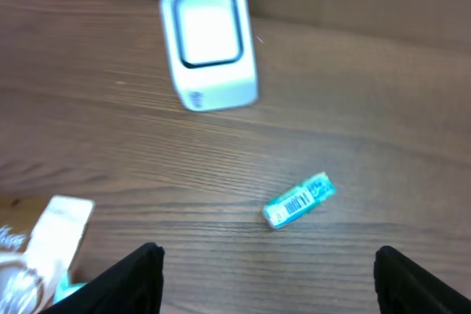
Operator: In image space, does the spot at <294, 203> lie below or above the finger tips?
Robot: above
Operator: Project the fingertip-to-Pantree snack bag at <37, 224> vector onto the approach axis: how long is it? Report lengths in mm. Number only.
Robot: 177
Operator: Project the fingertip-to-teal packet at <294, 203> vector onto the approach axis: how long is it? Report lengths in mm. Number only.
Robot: 172
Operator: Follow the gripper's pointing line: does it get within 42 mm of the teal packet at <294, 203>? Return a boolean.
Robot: false
